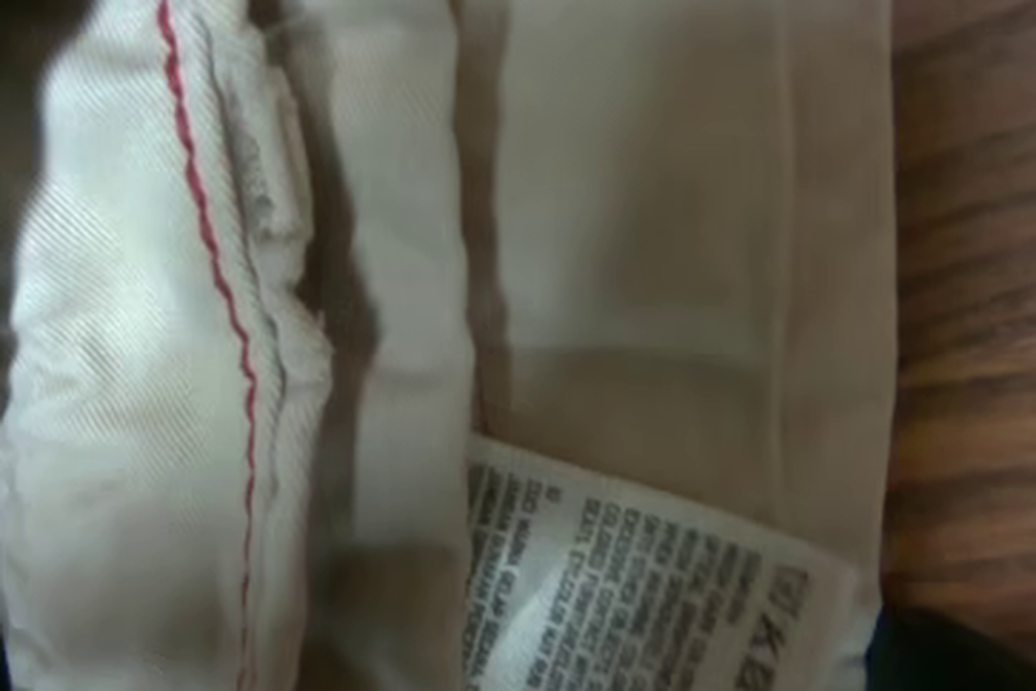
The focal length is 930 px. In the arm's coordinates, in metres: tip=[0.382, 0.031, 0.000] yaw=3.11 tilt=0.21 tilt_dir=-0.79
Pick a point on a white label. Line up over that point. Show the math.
White label: pixel (654, 609)
Where the gripper would land: (432, 656)
Offset right in the picture ≈ 0.022 m
Offset up in the picture ≈ 0.010 m
Picture right, in the arm's axes = (cos(yaw), sin(yaw)) = (cos(3.11), sin(3.11)) = (-1.000, 0.032)
Picture up, in the arm's axes = (-sin(yaw), cos(yaw)) = (-0.032, -1.000)
Move = offset right * picture right + offset up * picture up = 0.022 * (-1.000, 0.032) + 0.010 * (-0.032, -1.000) = (-0.022, -0.009) m
New position = tip + move = (0.382, 0.031) + (-0.022, -0.009) = (0.360, 0.022) m
Length of the move = sqrt((-0.022)^2 + (-0.009)^2) = 0.024 m
Lined up to begin with (within 0.02 m)? 0.024 >= 0.02, so no
